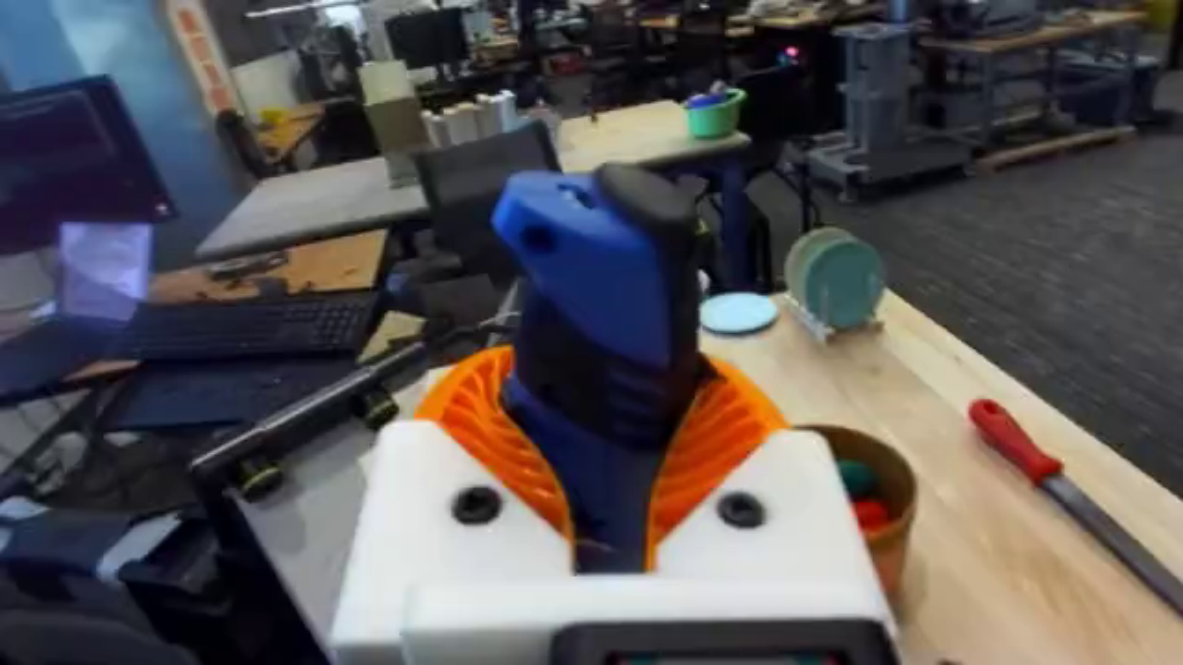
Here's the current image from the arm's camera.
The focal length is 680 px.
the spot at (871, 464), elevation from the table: 8.0 cm.
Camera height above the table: 46.7 cm.
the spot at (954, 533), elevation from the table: 0.0 cm.
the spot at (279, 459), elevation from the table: 30.1 cm.
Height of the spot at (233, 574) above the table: 21.5 cm.
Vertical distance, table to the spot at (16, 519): 22.7 cm.
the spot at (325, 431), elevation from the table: 30.1 cm.
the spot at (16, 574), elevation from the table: 20.6 cm.
